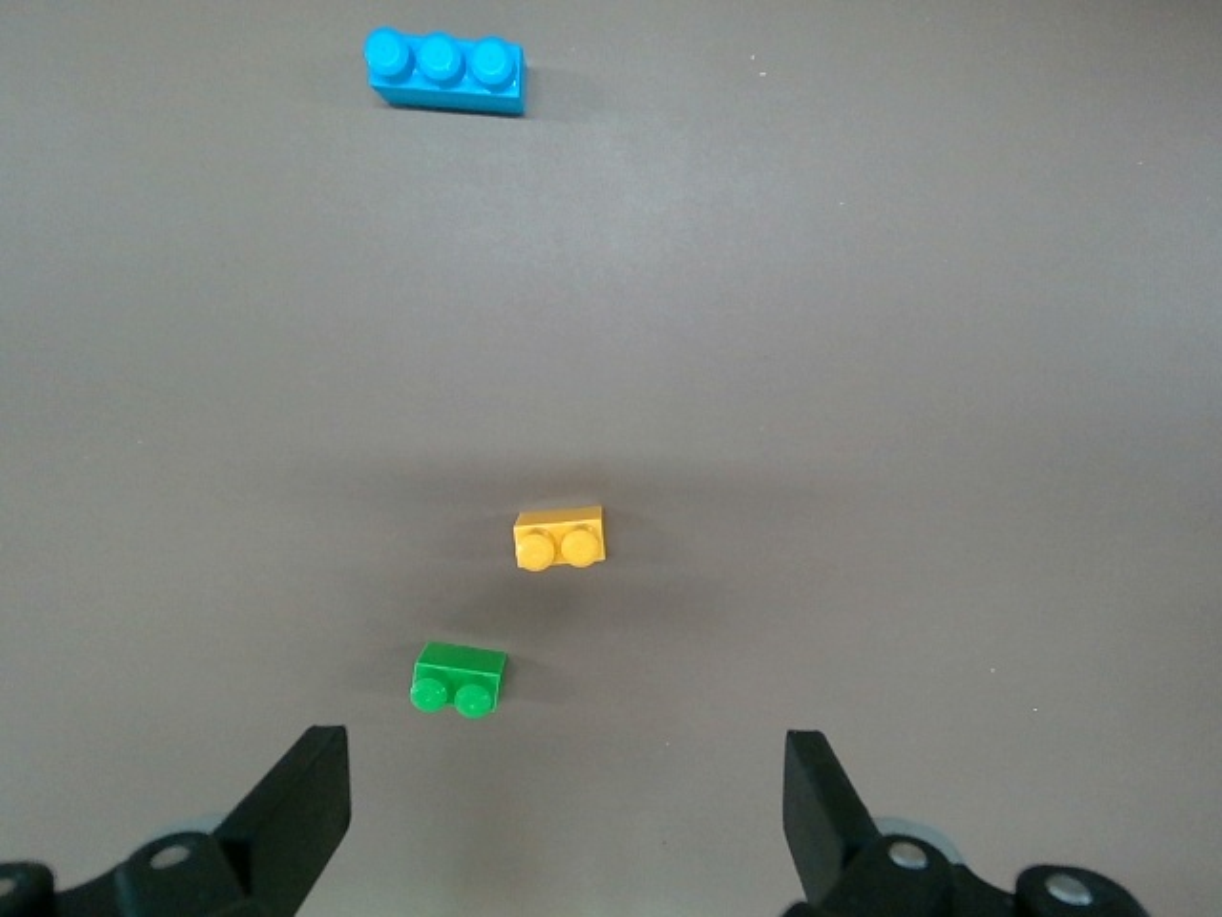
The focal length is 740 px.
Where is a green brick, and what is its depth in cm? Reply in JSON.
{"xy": [461, 677], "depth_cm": 53.2}
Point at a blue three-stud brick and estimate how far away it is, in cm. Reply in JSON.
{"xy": [422, 71], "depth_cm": 45.5}
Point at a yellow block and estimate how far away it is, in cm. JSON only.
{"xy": [548, 535], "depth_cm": 50.8}
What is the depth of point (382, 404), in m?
0.53
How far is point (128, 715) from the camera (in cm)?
57.5
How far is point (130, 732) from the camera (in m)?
0.58
